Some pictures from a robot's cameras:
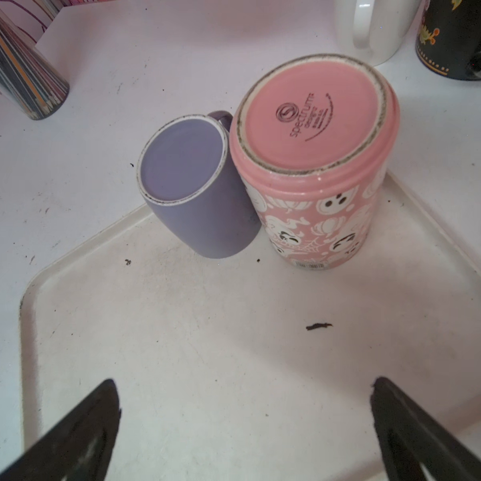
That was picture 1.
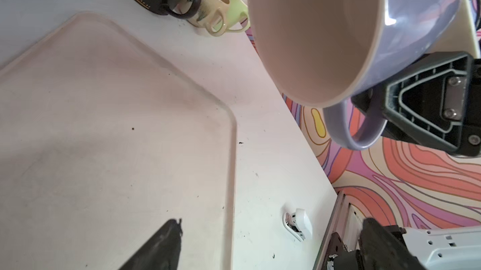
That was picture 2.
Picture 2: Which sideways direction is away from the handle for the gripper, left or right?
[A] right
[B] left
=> [B]
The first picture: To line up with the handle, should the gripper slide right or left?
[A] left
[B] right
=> [B]
